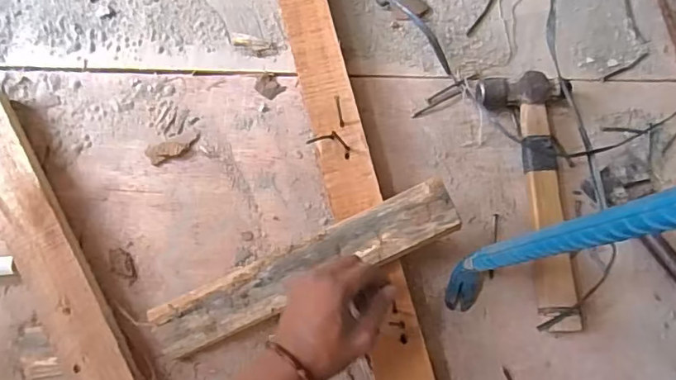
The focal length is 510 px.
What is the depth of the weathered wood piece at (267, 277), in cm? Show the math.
Edge pixels: (156, 338), (452, 200)
Physical size parallel to the image plane: about 33.6 cm
Apparent size = sqrt((452 - 156)^2 + (338 - 200)^2) = 327 px
Depth = focal length * physical size / apparent size = 510 * 33.6 / 327 = 52.4 cm
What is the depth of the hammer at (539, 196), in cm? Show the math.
Edge pixels: (504, 77), (576, 331)
Physical size parallel to the image plane: about 30.4 cm
Apparent size = sqrt((576 - 504)^2 + (331 - 77)^2) = 264 px
Depth = focal length * physical size / apparent size = 510 * 30.4 / 264 = 58.7 cm
